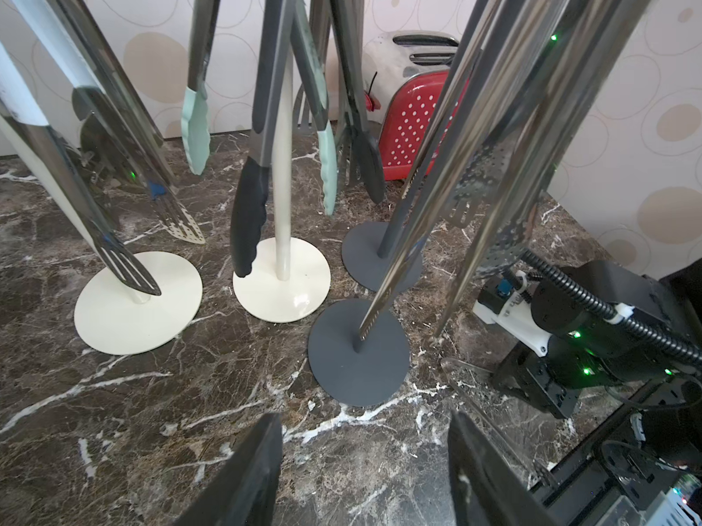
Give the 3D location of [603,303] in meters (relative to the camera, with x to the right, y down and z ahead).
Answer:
(0.182, 0.028, 0.204)

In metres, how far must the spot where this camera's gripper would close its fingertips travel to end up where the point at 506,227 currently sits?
0.124

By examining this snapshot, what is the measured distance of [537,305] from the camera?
0.267 m

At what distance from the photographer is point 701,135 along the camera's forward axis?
48.3 centimetres

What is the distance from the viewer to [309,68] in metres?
0.195

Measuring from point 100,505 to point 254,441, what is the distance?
337 mm

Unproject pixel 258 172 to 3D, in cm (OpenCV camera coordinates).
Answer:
(-6.2, -5.7, 20.0)

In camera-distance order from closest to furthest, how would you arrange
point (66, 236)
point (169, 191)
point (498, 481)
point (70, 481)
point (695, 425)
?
point (498, 481) → point (169, 191) → point (70, 481) → point (695, 425) → point (66, 236)

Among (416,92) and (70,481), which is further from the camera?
(416,92)

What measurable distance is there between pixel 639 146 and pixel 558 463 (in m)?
0.585

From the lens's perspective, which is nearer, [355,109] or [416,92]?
[355,109]

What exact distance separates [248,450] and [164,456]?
0.319m

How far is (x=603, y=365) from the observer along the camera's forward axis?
0.853ft

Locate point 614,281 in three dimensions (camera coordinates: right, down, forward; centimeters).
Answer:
(19.7, 1.3, 21.1)

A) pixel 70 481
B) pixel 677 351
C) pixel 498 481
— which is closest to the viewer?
pixel 498 481

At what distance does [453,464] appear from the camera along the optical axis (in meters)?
0.089

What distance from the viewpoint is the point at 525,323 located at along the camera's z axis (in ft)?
0.999

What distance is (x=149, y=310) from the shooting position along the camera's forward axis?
1.268ft

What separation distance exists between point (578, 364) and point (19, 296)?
63.8cm

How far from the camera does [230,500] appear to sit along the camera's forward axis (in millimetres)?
63

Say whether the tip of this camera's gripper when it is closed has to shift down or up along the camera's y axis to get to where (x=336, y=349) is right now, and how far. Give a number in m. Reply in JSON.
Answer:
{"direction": "down", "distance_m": 0.058}

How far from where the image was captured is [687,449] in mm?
330

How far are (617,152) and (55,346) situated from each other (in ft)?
3.212

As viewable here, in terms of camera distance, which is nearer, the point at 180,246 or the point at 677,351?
the point at 677,351

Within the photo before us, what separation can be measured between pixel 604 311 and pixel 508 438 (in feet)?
0.802

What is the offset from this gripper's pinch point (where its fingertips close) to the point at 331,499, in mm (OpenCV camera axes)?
(-24, 183, 217)

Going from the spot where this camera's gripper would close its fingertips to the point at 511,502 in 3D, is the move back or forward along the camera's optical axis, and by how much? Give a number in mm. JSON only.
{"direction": "back", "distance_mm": 36}
